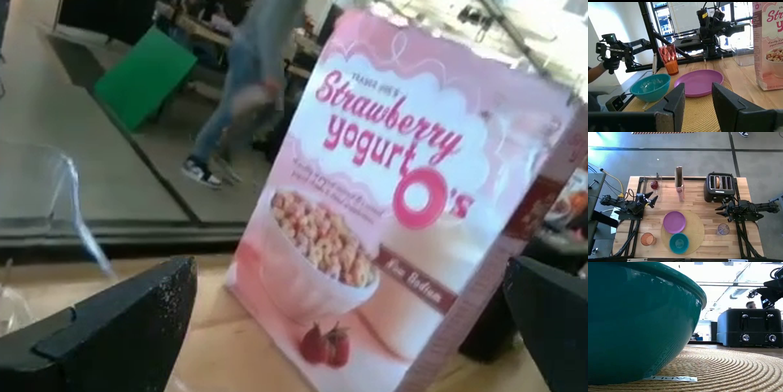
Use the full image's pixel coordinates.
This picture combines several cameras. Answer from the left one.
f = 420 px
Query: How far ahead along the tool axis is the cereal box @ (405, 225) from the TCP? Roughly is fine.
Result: Something like 193 mm.
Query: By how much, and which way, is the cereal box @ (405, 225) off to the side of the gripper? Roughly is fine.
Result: Looks like 54 mm to the right.
